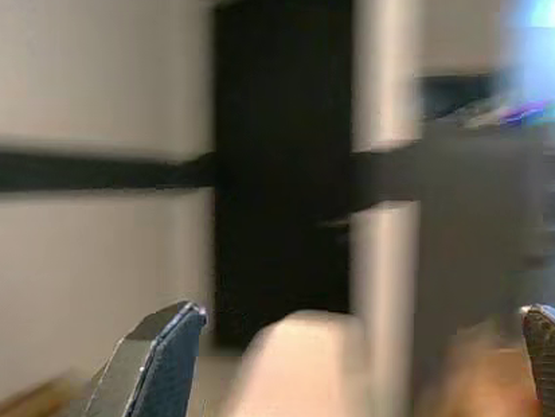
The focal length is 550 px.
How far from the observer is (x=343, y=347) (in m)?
0.910

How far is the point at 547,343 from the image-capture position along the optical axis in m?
0.095

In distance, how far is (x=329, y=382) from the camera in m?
0.885

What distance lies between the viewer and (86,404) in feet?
0.250

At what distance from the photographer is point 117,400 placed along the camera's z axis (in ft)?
0.246
